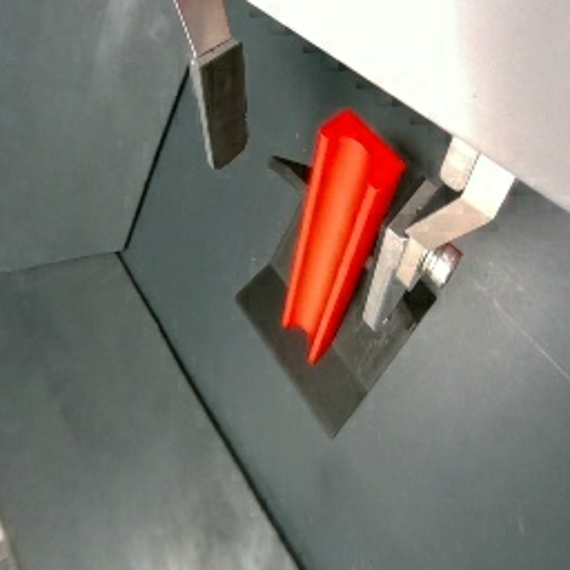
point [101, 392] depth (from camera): 38.3 cm
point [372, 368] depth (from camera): 27.3 cm
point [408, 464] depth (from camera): 27.1 cm
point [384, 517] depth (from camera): 28.5 cm
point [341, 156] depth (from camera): 18.3 cm
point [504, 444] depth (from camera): 23.5 cm
